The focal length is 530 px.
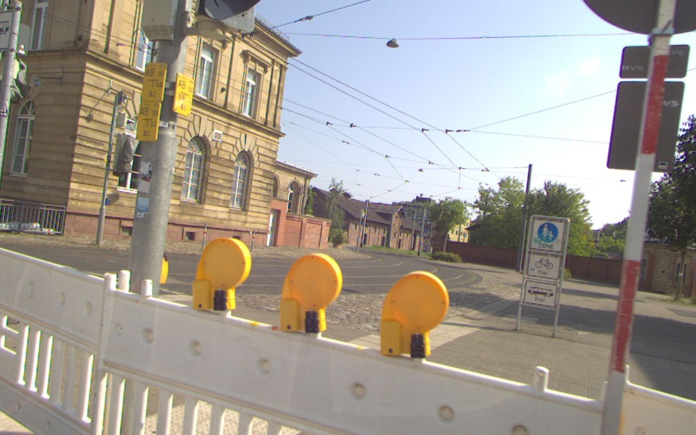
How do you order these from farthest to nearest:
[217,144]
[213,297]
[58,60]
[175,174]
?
[217,144]
[58,60]
[213,297]
[175,174]

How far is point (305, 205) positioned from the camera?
42.4m

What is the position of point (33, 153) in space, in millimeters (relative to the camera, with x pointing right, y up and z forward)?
(-10943, 2143, 18008)

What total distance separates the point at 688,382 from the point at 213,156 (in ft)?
65.0

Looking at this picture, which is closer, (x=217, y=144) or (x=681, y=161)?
(x=681, y=161)

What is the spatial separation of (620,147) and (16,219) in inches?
764

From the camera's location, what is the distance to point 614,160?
3.99 m

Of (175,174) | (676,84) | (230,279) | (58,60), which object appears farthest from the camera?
(58,60)

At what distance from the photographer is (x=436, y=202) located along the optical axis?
55.2m

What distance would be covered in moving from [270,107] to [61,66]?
36.7 ft

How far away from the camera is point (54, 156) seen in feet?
57.5

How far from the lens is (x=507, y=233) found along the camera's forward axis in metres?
60.1

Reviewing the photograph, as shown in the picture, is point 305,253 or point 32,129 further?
point 305,253

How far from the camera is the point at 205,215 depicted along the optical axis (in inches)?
920

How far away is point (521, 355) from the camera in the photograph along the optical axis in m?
7.58

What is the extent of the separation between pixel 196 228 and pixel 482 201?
46.7 metres

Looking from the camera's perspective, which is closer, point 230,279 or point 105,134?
point 230,279

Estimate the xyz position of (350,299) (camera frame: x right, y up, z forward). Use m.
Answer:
(0.04, -1.73, 11.60)

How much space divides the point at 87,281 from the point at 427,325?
19.5 ft

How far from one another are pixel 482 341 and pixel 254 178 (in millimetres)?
19710

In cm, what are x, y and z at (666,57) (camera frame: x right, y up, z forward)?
(97, 47, 170)

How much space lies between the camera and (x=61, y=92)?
17.6m

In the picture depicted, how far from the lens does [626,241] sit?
1650 inches
